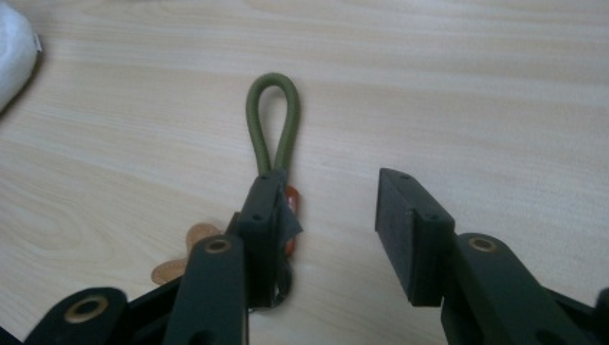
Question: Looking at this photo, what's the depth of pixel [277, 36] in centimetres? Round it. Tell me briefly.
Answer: 20 centimetres or so.

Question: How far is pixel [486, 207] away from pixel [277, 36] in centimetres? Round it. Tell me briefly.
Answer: About 15 centimetres apart.

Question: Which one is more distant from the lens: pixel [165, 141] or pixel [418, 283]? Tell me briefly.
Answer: Pixel [165, 141] is more distant.

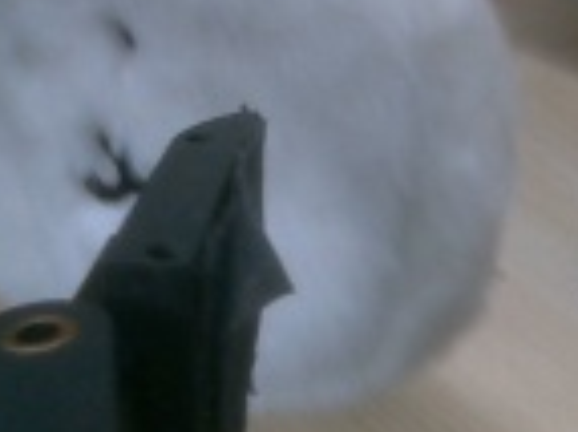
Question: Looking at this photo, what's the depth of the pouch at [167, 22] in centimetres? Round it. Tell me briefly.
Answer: 15 centimetres or so.

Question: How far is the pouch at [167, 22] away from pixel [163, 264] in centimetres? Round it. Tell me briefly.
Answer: About 8 centimetres apart.

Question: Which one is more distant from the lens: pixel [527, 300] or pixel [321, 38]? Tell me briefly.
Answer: Pixel [527, 300] is more distant.

